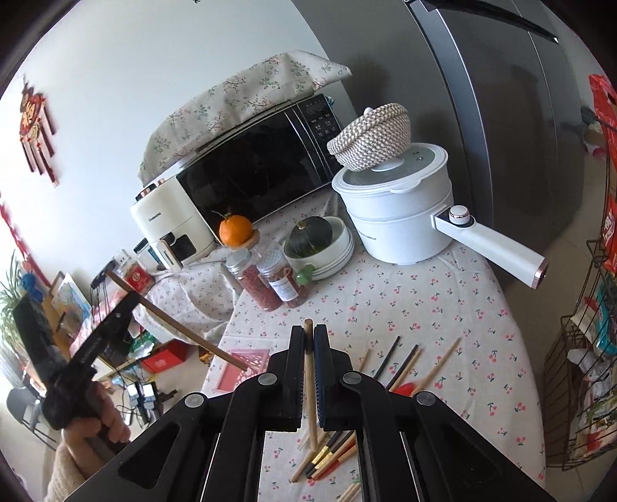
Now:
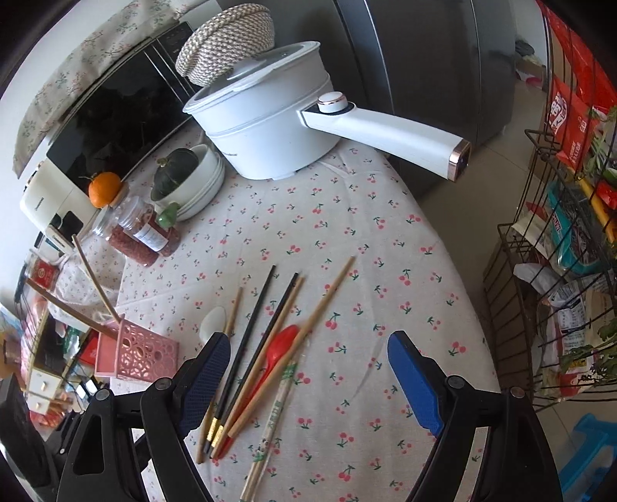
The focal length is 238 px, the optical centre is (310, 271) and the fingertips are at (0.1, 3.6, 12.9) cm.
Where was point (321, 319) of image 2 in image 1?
[432, 380]
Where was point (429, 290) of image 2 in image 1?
[507, 366]
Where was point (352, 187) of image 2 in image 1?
[461, 283]
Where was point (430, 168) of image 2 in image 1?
[521, 278]
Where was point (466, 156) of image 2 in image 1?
[545, 271]
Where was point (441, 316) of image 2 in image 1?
[513, 384]
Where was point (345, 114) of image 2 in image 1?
[468, 228]
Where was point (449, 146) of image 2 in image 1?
[536, 265]
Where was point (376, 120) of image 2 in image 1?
[488, 237]
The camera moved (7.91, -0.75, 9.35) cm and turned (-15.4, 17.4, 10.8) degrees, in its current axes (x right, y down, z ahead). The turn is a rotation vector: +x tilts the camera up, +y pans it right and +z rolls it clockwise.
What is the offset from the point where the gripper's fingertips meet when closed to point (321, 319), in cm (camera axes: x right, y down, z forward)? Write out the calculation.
Match in image 1: (432, 380)
Lens distortion: too large to triangulate
Estimated depth ≈ 24.0 cm
Right of the camera = (x - centre x) * depth / focal length = (321 - 310) * 24.0 / 238 = 1.1 cm
Down from the camera = (y - centre y) * depth / focal length = (319 - 271) * 24.0 / 238 = 4.8 cm
Offset = (right, down, depth) - fingertips = (1.1, 4.8, 24.0) - (0.1, 3.6, 12.9) = (1.0, 1.2, 11.1) cm
Between the fingers? no
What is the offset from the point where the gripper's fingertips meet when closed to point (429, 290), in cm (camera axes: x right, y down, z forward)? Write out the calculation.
Match in image 1: (507, 366)
Lens distortion: too large to triangulate
Estimated depth ≈ 21.1 cm
Right of the camera ≈ 11.6 cm
Down from the camera ≈ 1.8 cm
Offset = (right, down, depth) - fingertips = (11.6, 1.8, 21.1) - (0.1, 3.6, 12.9) = (11.5, -1.8, 8.2) cm
Between the fingers? no
